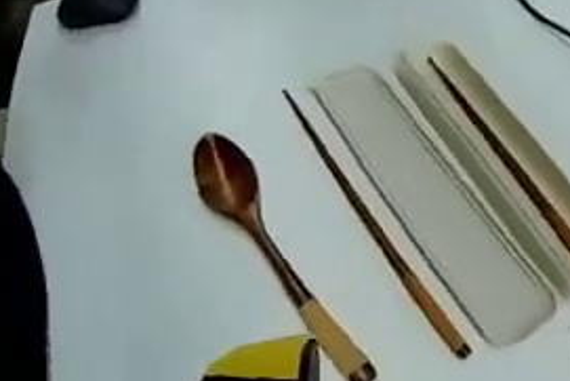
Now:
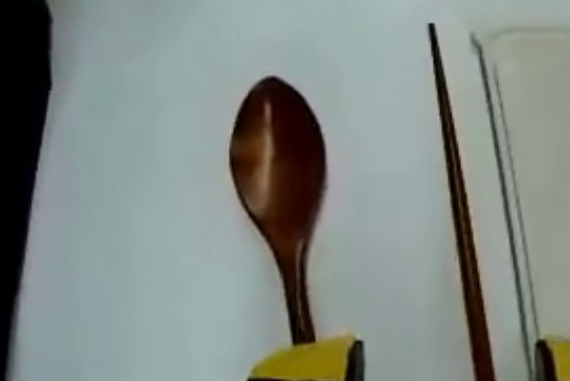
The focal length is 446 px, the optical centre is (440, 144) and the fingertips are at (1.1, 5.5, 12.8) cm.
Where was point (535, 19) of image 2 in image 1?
[339, 68]
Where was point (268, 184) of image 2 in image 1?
[230, 192]
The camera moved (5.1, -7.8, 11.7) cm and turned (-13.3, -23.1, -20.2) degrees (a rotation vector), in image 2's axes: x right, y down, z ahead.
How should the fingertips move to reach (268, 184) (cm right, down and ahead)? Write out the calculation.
In image 1: (230, 192)
Lens distortion: too large to triangulate
Estimated depth: about 16.0 cm
Right of the camera: about -6.5 cm
Down from the camera: about 1.5 cm
From the fingertips = (right, down, depth) - fingertips = (-6.5, 1.5, 16.0) - (1.1, 5.5, 12.8) = (-7.6, -4.0, 3.2) cm
Between the fingers? no
